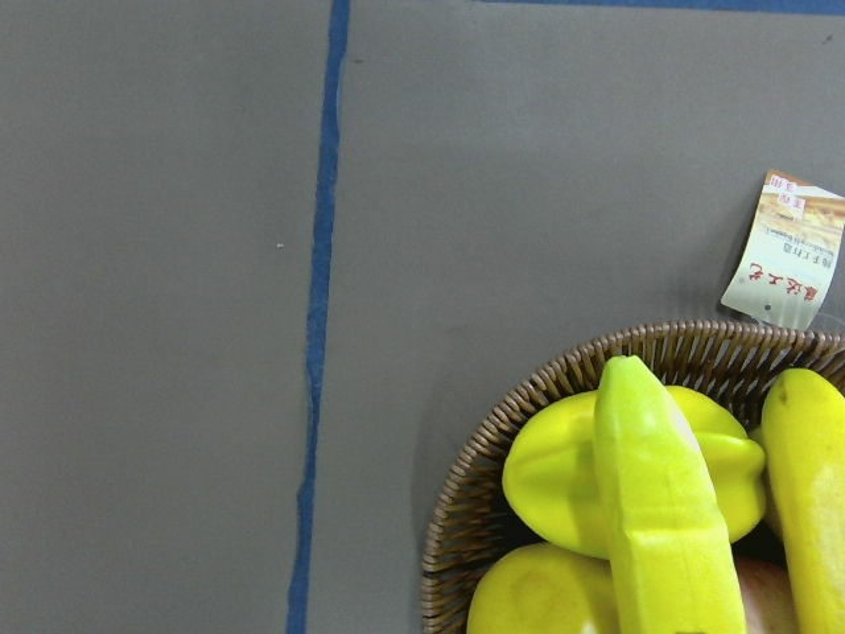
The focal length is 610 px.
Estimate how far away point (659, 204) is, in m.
0.301
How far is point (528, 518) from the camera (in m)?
0.240
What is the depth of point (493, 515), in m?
0.280
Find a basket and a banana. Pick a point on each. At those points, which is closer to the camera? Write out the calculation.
Basket: pixel (729, 359), depth: about 26.5 cm
Banana: pixel (676, 584), depth: about 18.8 cm
Compare the depths: 18.8 < 26.5
Closer: banana
